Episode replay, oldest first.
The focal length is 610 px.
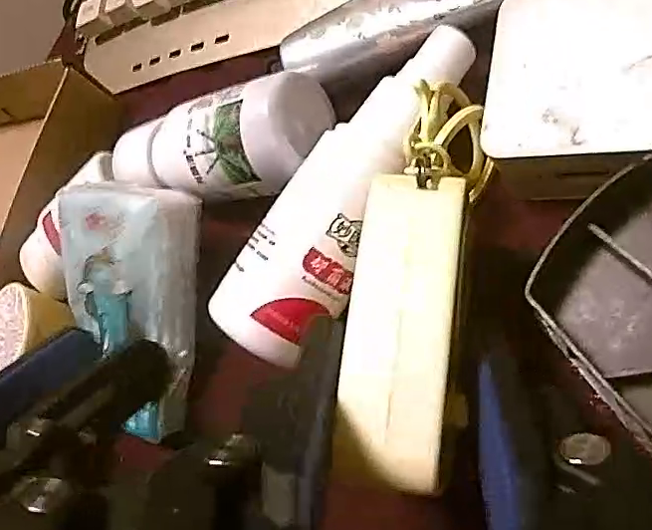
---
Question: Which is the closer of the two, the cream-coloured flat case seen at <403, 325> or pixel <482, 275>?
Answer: the cream-coloured flat case seen at <403, 325>

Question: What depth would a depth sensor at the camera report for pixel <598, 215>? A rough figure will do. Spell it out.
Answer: eleven centimetres

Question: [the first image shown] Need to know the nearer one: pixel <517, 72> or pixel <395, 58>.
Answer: pixel <517, 72>

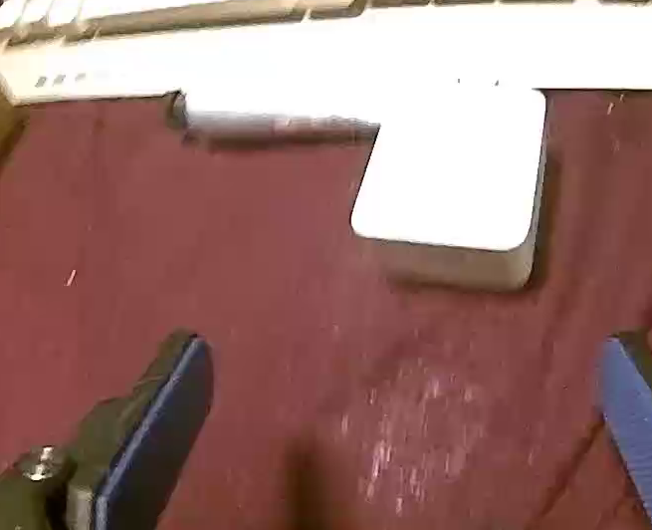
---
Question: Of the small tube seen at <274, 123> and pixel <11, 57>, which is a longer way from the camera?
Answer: pixel <11, 57>

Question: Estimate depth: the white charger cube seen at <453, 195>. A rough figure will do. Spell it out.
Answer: fifteen centimetres

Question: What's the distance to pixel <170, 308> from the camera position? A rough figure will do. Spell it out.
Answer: nineteen centimetres

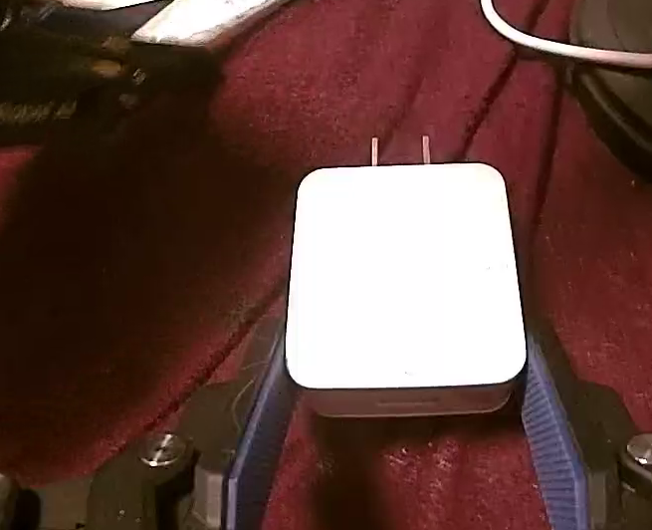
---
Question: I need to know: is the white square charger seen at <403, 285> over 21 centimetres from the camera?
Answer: no

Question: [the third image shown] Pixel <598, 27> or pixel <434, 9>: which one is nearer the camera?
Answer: pixel <598, 27>

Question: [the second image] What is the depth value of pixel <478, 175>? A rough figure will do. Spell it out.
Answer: fifteen centimetres

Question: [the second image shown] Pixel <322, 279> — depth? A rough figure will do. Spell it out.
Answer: seventeen centimetres

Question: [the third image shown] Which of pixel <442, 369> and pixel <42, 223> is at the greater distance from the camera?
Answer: pixel <42, 223>

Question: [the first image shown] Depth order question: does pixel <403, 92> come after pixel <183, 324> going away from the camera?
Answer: no

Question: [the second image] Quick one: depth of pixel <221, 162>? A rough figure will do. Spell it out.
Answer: twenty-one centimetres

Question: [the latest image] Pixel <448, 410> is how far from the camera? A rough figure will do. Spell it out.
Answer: twelve centimetres

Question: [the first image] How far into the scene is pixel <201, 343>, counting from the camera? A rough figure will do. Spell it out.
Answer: nineteen centimetres

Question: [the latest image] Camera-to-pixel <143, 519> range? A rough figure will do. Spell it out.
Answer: seven centimetres

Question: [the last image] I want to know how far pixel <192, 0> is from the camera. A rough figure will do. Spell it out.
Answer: twenty-two centimetres

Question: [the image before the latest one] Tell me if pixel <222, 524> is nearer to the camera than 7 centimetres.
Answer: no

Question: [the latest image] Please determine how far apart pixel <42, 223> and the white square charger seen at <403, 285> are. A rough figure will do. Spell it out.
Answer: fifteen centimetres

